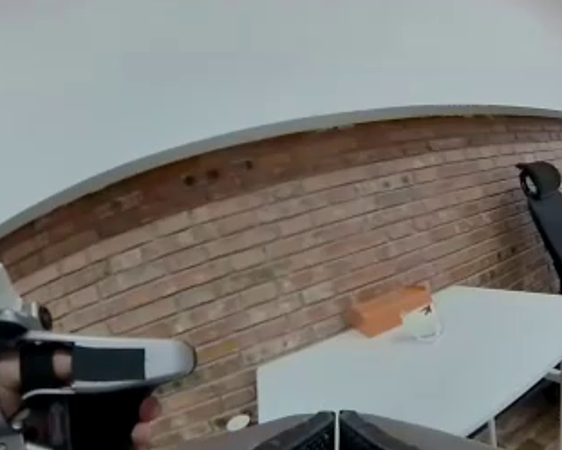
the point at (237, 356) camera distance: 80.7 cm
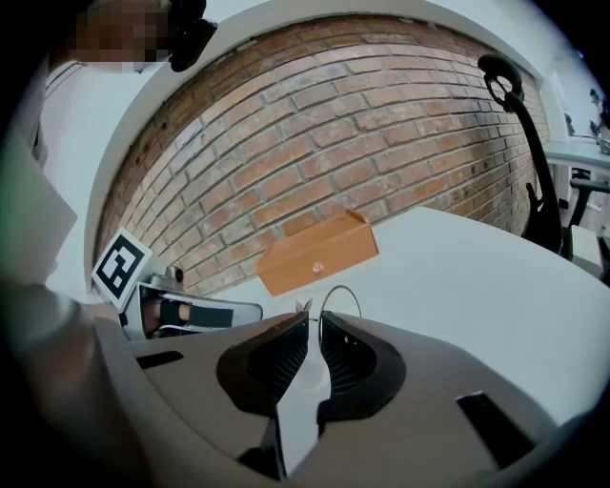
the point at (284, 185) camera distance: 35.7 cm
